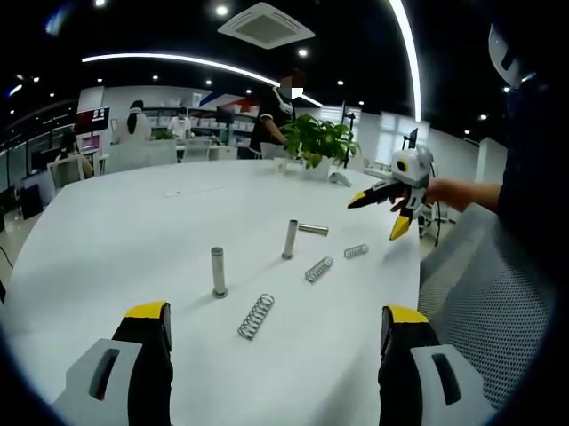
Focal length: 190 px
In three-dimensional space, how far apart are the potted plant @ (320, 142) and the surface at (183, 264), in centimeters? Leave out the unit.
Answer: 76.3
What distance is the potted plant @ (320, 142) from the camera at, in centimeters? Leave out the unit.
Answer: 78.6
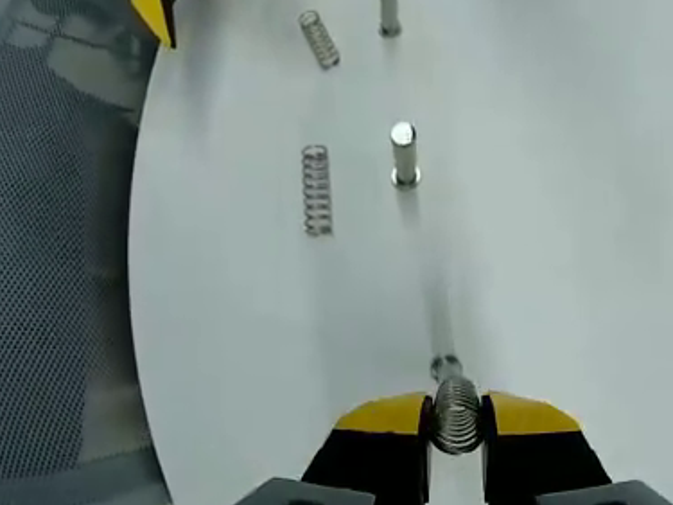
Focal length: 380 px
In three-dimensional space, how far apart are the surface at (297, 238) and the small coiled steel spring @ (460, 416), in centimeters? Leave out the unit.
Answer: 14.6
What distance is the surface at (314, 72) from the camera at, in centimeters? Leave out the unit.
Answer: 24.5
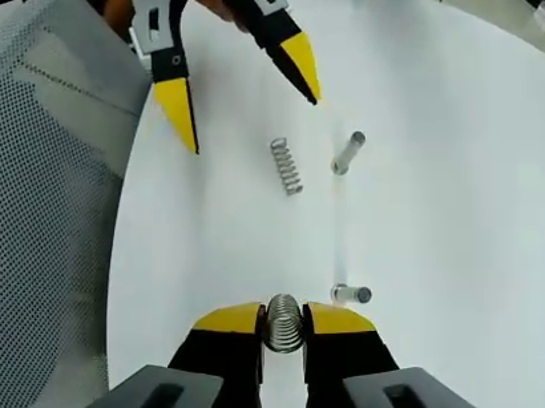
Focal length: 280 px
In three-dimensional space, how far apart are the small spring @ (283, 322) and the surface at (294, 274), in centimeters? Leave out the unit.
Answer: 12.1
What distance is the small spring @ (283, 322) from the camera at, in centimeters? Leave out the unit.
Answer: 11.1
